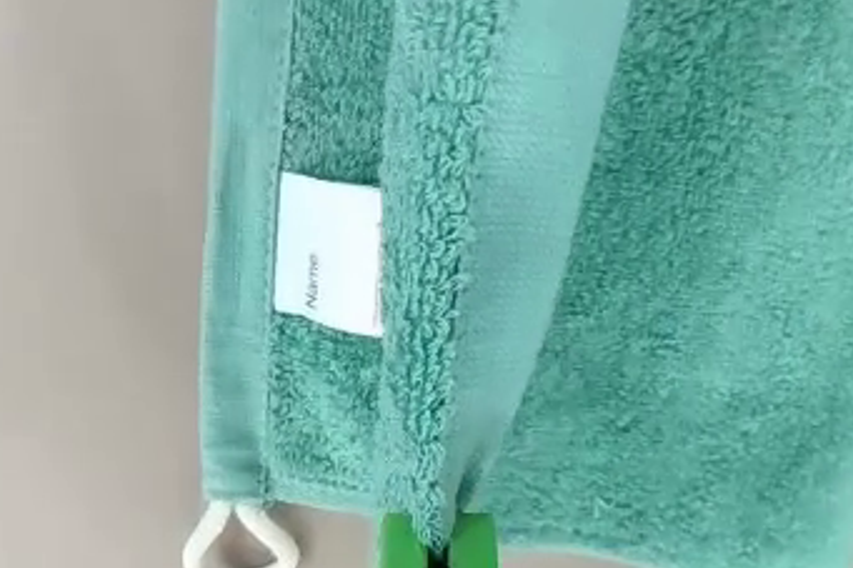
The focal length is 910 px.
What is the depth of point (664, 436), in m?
0.201
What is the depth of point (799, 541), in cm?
20.8
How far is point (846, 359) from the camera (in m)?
0.191
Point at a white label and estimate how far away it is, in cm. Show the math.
Location: (328, 251)
Opposite edges: (327, 327), (333, 184)
Size in pixels = √((333 − 327)² + (327 − 184)²) = 143 px
Real size ≈ 3.2 cm
Distance = focal length × real size ÷ size in pixels = 910 × 3.2 ÷ 143 = 20.4 cm
